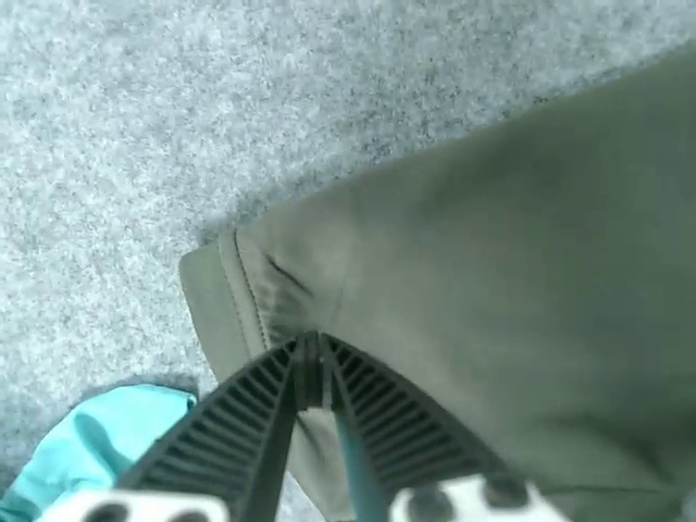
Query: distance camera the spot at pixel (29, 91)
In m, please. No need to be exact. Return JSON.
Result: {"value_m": 0.20}
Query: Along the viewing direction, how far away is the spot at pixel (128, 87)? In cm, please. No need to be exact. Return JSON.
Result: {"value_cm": 20}
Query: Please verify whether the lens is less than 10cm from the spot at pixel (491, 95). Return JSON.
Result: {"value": false}
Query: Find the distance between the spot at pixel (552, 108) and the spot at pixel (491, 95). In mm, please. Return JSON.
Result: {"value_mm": 23}
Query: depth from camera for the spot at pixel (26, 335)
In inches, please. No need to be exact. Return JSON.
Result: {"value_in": 9}
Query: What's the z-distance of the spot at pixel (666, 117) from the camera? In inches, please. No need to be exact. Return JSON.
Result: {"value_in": 7}
